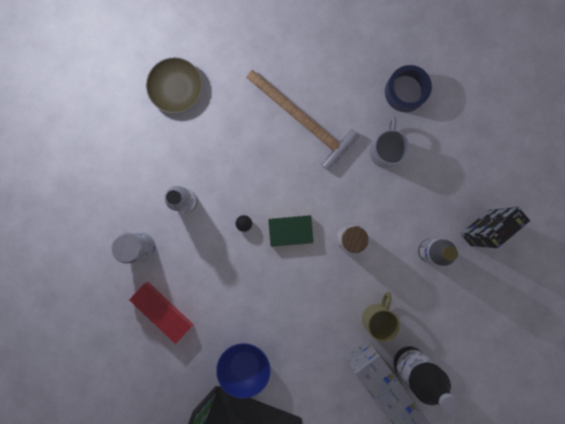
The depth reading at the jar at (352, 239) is 1.139 metres.
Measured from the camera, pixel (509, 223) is 1.078 metres away.
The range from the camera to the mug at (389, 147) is 1.243 metres.
